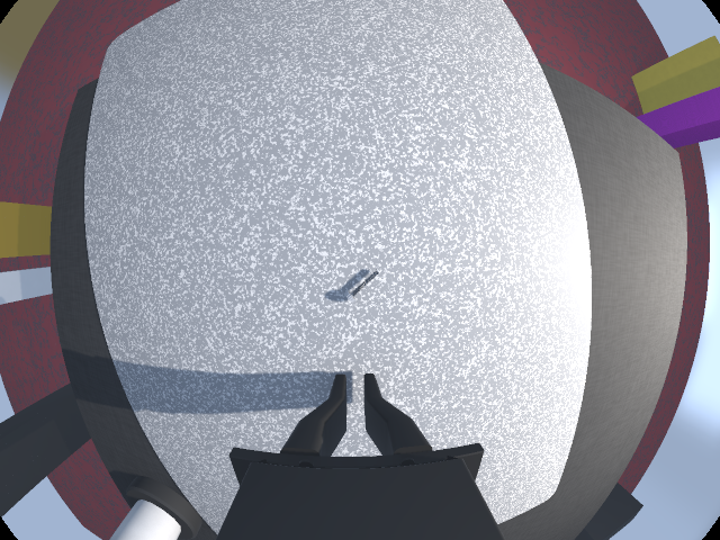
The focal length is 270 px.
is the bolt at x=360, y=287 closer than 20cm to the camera yes
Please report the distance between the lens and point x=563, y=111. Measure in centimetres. 15.2
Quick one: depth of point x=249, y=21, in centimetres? 13.2
